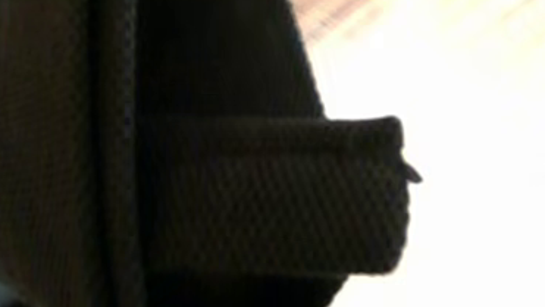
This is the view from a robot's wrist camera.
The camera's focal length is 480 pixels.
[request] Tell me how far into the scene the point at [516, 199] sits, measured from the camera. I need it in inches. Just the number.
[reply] 7.5
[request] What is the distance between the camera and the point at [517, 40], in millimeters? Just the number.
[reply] 157
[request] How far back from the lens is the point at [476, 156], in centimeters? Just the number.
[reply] 17.7
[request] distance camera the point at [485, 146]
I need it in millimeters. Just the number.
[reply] 175
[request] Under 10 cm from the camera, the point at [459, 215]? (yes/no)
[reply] no
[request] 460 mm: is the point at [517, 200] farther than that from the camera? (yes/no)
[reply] no
